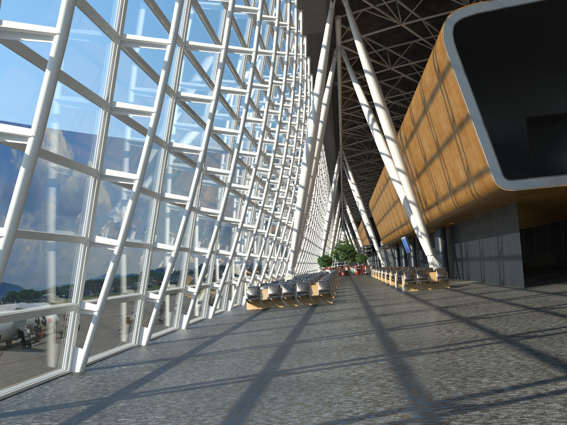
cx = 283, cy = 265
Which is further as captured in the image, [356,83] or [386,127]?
[356,83]

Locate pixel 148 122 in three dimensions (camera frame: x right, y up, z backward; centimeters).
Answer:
(-269, 286, -973)

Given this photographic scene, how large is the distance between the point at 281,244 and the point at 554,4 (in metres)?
16.2

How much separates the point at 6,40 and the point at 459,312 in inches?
405

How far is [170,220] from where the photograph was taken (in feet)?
38.8

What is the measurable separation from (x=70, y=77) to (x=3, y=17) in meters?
1.30

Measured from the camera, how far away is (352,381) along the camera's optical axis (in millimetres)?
5809

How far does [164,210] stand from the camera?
1132cm

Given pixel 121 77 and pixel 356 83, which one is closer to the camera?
pixel 121 77

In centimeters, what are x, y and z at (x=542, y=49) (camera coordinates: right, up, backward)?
(918, 767, -1732)

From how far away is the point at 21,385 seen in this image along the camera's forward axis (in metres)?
7.03

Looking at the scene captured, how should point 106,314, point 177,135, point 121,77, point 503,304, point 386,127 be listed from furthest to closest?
point 386,127 > point 503,304 > point 177,135 > point 106,314 > point 121,77

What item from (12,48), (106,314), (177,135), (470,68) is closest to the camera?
(12,48)

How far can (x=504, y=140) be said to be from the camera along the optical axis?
19.5 meters

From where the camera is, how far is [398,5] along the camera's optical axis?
101ft

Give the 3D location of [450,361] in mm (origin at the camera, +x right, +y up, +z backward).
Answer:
(2187, -1260, -6395)

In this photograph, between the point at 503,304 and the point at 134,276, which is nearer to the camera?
the point at 134,276

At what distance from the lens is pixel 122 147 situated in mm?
8845

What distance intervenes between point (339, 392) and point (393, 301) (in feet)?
37.2

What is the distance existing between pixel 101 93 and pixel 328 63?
25.6m

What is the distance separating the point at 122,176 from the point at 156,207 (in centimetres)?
274

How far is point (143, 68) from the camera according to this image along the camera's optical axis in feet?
29.9

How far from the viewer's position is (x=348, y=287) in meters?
29.0
